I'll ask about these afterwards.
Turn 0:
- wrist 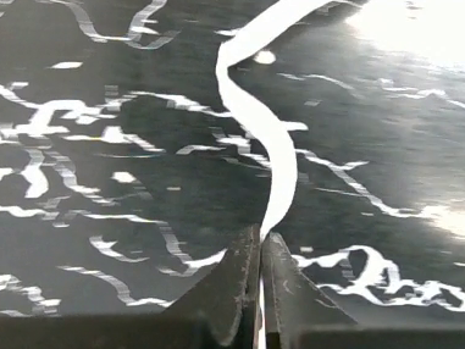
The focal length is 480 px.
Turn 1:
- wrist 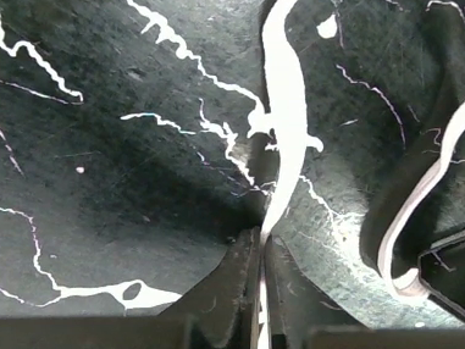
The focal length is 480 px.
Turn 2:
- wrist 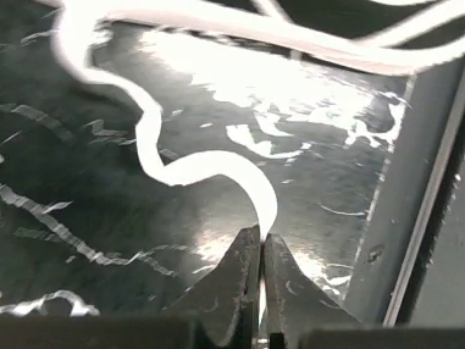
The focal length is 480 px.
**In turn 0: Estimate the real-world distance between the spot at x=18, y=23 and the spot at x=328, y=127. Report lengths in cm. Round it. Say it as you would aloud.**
sixteen centimetres

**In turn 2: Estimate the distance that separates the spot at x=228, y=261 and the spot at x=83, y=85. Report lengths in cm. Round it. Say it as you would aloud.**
twelve centimetres

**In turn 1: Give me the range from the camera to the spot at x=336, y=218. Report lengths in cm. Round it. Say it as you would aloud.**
sixteen centimetres

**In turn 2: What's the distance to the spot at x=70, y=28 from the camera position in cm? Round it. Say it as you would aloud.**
twenty centimetres

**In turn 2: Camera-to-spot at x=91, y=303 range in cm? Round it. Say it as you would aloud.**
twenty-two centimetres

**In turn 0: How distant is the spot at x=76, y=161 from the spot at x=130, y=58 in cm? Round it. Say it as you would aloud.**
six centimetres

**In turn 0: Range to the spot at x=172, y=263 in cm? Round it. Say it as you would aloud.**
twenty-four centimetres

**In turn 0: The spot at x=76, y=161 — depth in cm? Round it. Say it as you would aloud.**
twenty-four centimetres

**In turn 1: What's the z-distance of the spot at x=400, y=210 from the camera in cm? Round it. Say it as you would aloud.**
sixteen centimetres

